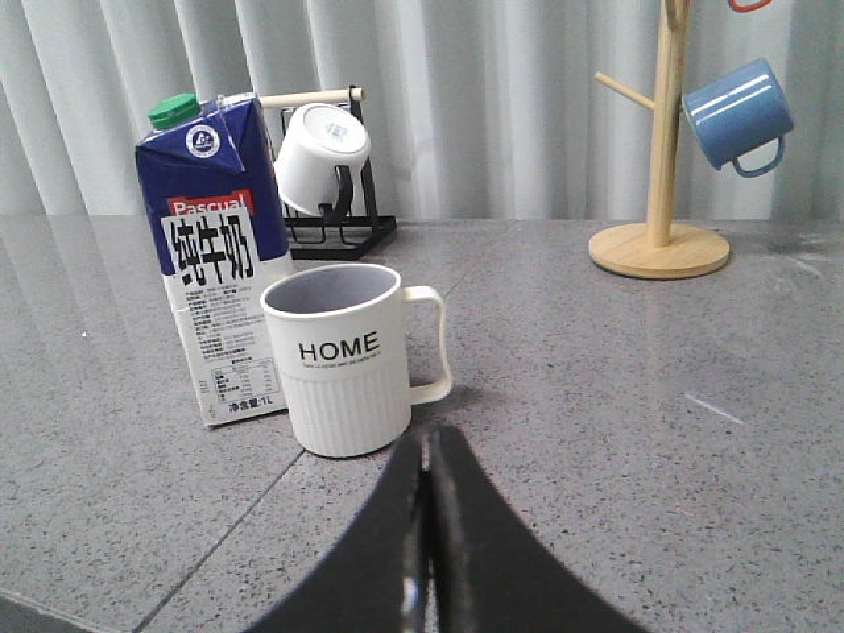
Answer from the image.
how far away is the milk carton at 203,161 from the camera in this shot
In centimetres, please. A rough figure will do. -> 38 cm
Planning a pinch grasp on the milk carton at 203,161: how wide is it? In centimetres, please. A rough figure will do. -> 8 cm
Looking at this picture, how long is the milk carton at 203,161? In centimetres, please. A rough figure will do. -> 21 cm
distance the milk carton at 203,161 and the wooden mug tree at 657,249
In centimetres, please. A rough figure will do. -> 43 cm
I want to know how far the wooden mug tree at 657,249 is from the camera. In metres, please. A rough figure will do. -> 0.62 m
